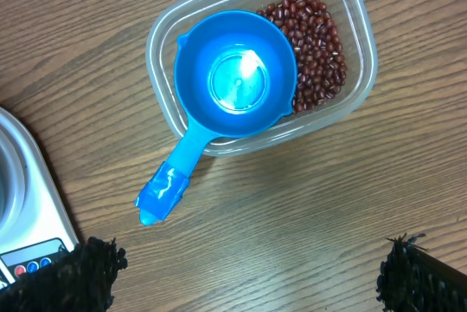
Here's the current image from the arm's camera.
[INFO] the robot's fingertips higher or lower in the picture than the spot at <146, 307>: higher
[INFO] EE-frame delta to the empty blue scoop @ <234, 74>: 16 mm left, 37 mm up, 157 mm forward
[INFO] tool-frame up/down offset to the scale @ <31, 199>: 79 mm down
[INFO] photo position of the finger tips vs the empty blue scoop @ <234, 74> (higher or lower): lower
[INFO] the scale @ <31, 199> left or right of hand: left
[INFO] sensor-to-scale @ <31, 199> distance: 267 mm
